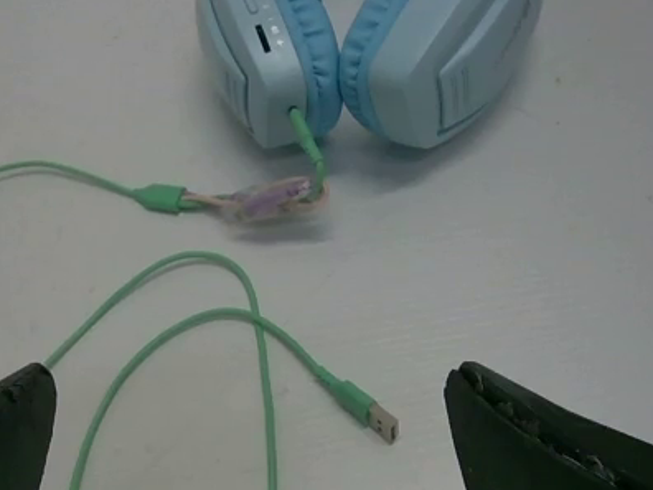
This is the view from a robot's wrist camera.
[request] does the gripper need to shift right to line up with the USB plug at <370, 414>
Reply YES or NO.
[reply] YES
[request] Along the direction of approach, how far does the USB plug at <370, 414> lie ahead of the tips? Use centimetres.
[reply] 5.2 centimetres
